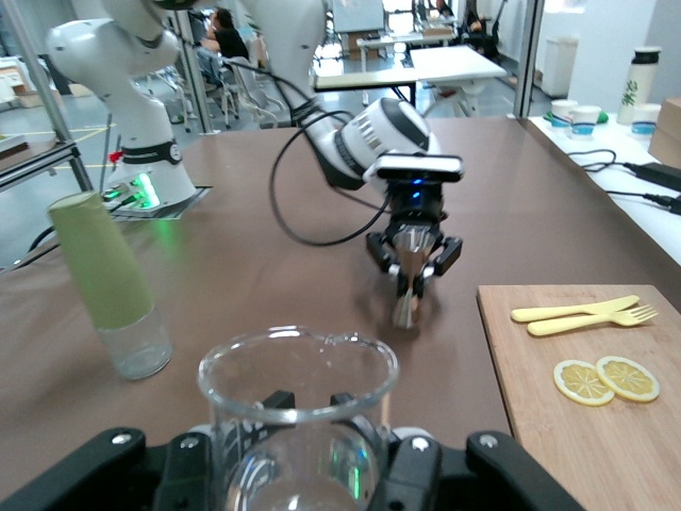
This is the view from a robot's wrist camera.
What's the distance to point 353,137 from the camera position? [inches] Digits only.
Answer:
23.2
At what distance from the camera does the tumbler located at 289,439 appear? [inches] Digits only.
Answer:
3.9
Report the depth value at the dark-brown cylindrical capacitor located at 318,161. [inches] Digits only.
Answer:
dark-brown cylindrical capacitor not visible
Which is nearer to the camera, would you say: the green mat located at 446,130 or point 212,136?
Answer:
not found
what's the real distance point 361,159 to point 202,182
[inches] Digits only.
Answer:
26.5
